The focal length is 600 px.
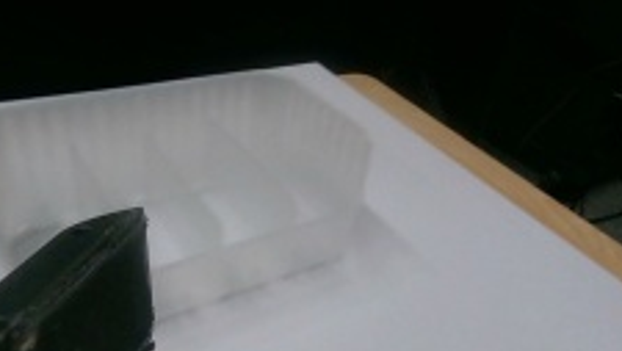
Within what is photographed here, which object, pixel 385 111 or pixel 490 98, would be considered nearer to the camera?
pixel 385 111

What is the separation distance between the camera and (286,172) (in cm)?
48.8

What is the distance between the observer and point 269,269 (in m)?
0.393

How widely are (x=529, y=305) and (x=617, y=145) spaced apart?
5.177 feet

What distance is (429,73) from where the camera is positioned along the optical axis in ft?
5.600

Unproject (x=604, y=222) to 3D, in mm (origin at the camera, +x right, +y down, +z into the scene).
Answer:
(838, 134, 1677)

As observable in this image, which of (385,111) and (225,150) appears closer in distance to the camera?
(225,150)

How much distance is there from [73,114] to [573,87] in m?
1.424

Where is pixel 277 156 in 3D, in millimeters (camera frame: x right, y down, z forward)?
(-26, -15, 492)

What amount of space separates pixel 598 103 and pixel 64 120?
1.465 meters

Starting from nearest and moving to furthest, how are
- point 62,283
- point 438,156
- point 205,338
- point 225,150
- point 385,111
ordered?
point 62,283 < point 205,338 < point 225,150 < point 438,156 < point 385,111

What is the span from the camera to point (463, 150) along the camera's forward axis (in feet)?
2.046

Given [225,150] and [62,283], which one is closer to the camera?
[62,283]

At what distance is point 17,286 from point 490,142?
5.884 feet

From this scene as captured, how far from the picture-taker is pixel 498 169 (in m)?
0.602

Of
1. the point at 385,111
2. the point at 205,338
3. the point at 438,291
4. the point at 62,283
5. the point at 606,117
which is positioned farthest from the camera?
the point at 606,117

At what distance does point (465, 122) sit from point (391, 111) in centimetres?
119.2

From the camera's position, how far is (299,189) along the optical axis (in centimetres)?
47.7

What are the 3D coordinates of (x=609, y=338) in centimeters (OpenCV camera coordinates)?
(20.4, 11.1, 39.5)

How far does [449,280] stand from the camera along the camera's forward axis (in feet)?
1.411

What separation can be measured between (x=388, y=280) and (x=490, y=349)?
85 mm

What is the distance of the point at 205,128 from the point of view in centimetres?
47.2

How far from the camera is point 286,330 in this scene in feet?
1.228
